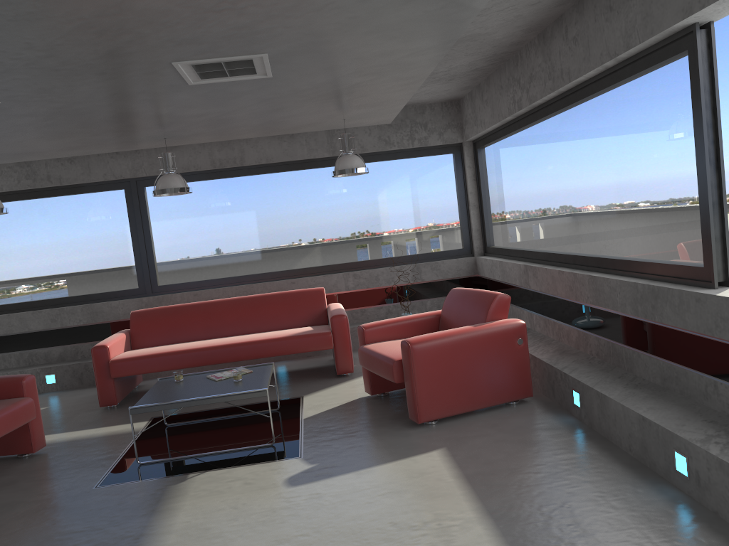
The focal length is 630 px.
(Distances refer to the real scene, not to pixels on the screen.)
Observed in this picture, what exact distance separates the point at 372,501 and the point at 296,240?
5.00m

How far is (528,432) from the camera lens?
4377 millimetres

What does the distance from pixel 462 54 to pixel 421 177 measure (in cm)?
264

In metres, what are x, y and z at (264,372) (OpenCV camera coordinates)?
(-0.84, 0.84, 5.33)

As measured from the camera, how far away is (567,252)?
5775 mm

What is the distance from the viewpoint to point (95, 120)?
5076 millimetres

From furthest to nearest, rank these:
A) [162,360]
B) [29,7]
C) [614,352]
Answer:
[162,360] > [614,352] > [29,7]

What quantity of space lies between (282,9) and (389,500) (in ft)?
8.76

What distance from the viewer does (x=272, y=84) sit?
455 centimetres

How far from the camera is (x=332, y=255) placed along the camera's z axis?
824 centimetres

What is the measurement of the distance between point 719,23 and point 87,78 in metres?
17.8

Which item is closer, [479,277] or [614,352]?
[614,352]

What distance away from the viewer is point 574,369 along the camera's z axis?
474 centimetres

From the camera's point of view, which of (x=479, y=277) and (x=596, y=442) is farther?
(x=479, y=277)

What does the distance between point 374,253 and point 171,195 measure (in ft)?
9.28

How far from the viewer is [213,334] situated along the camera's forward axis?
23.4 feet

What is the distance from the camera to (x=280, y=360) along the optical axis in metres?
7.80

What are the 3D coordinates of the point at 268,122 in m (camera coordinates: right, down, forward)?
(-0.92, -1.45, 6.10)

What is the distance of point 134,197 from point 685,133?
6.31 m

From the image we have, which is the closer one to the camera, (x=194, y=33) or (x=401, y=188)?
(x=194, y=33)

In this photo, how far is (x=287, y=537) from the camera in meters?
3.27

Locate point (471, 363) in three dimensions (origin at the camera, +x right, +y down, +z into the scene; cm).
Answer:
(82, 69, 482)

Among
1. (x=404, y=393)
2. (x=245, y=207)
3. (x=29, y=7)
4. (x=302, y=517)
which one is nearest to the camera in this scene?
(x=29, y=7)
